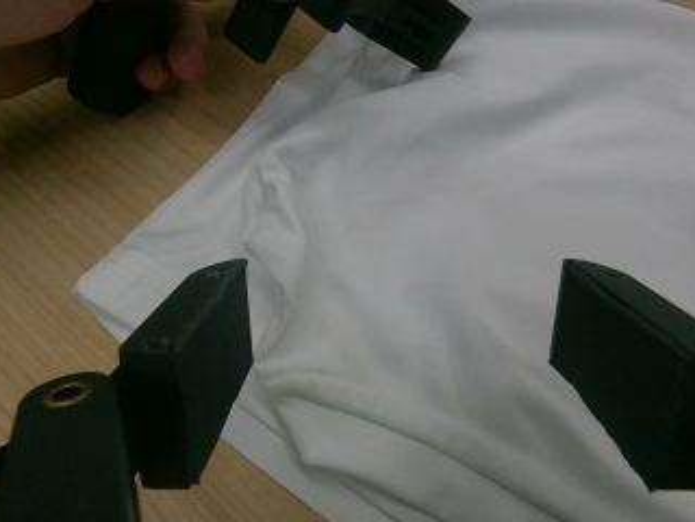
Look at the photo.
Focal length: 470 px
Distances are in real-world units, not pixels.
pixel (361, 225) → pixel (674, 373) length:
0.10 m
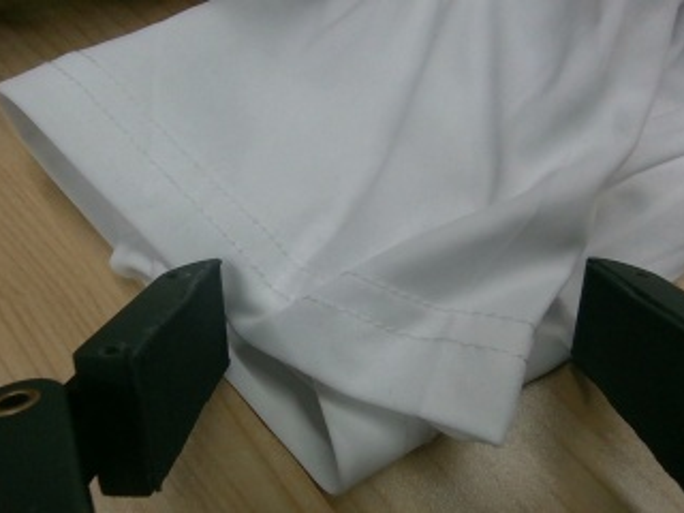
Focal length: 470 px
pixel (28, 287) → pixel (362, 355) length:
0.09 m
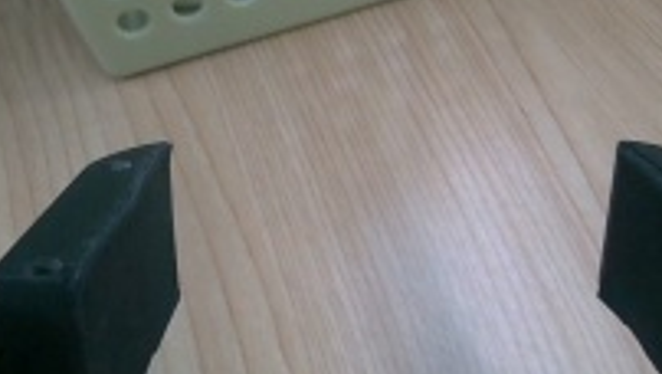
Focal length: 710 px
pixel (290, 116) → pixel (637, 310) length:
0.12 m
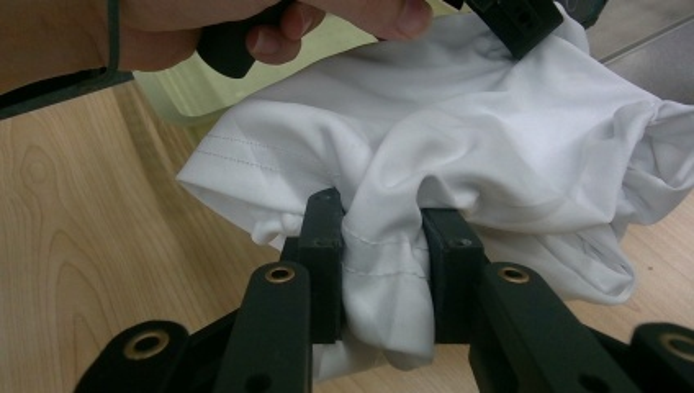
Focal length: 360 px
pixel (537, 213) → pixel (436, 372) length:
0.14 m
